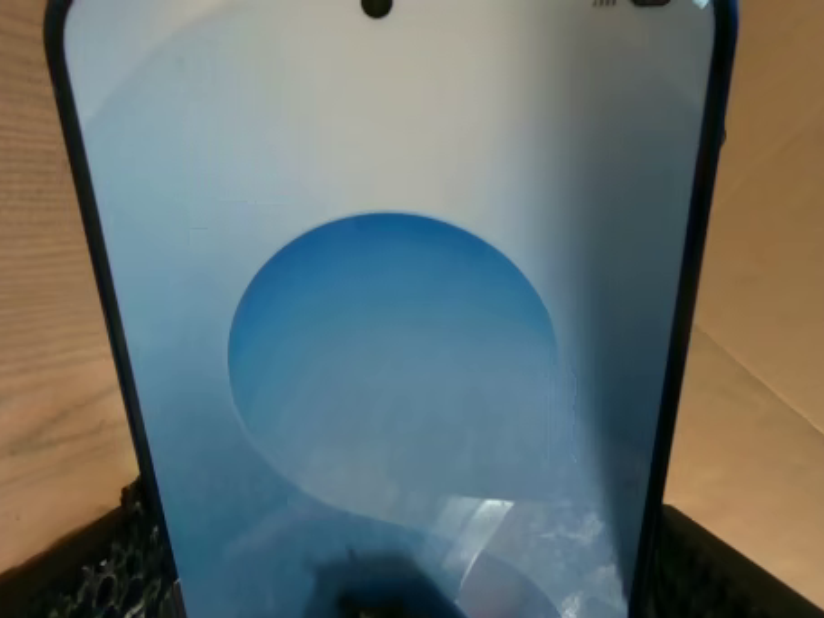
(1) distance from fingertips to the phone? Measure in meters.
Solution: 0.057
